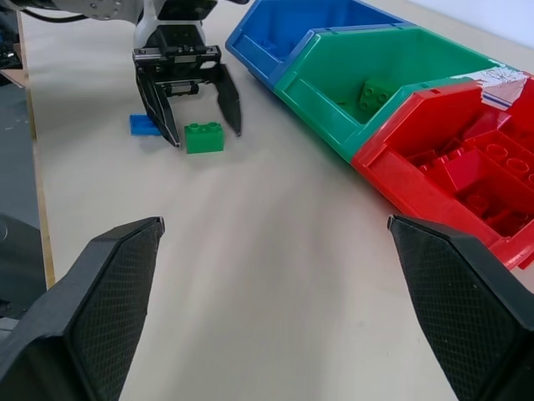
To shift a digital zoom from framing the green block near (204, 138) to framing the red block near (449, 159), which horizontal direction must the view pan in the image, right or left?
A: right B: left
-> A
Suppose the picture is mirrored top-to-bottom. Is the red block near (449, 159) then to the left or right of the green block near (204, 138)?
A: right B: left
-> A
